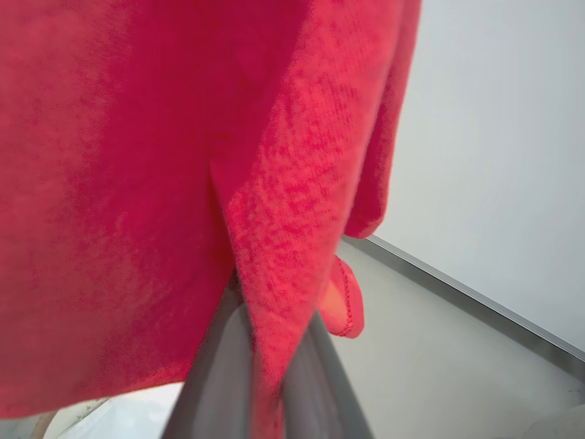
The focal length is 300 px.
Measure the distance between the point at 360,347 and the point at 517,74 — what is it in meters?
0.475

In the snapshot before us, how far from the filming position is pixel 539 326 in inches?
21.99

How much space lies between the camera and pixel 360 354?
0.548 metres

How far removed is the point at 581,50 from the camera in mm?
366

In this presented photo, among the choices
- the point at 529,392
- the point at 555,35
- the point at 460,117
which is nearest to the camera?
the point at 555,35

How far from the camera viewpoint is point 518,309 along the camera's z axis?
565mm

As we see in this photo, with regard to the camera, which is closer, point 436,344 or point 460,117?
point 460,117

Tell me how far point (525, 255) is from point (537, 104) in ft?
0.774

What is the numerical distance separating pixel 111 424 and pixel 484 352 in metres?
0.640

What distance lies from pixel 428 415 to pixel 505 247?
0.298 metres

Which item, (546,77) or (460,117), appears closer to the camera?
(546,77)

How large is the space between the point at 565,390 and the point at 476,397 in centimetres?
18.6

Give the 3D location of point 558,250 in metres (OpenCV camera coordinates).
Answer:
(0.400, 0.047, 0.487)

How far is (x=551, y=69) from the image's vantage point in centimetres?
38.9

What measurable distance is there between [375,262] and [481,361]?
0.264 m

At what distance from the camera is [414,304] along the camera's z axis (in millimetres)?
651

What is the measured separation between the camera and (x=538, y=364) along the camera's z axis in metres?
0.601

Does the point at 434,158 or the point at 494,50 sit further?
the point at 434,158

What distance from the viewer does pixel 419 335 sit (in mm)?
599

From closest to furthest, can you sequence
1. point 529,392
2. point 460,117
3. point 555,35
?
1. point 555,35
2. point 460,117
3. point 529,392

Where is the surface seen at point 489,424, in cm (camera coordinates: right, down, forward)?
(31.5, 32.9, 50.4)

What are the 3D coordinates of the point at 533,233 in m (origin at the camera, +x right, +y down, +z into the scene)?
(0.368, 0.021, 0.494)

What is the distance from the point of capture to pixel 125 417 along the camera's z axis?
0.358 m
